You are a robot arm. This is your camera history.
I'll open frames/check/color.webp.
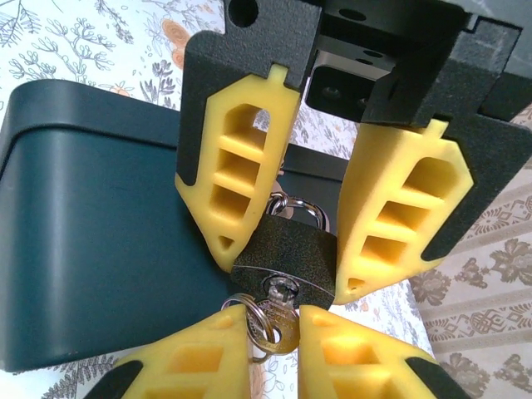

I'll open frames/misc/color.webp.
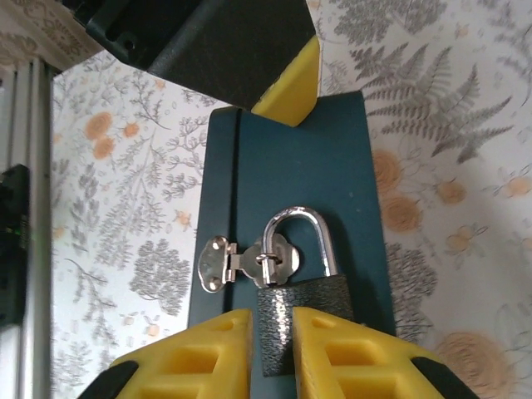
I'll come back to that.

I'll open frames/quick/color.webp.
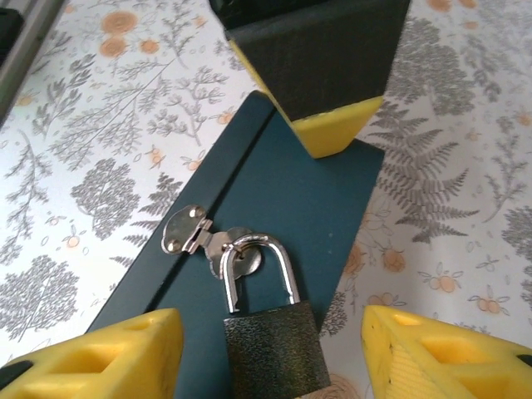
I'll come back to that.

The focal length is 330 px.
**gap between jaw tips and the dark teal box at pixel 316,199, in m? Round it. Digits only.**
0.06

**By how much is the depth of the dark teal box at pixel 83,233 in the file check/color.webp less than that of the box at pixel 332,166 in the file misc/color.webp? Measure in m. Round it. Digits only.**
0.05

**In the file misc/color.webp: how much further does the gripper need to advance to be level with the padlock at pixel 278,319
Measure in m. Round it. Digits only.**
0.01

